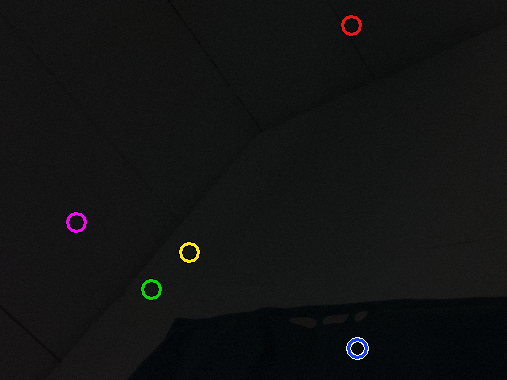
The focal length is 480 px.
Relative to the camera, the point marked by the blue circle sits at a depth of 434 millimeters.
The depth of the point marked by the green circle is 924 millimeters.
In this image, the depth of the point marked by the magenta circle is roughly 1008 millimeters.
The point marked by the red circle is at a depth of 1019 millimeters.
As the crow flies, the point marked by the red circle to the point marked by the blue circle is 773 millimeters.
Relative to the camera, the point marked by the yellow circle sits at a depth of 953 millimeters.
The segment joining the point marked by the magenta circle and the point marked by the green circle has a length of 229 millimeters.
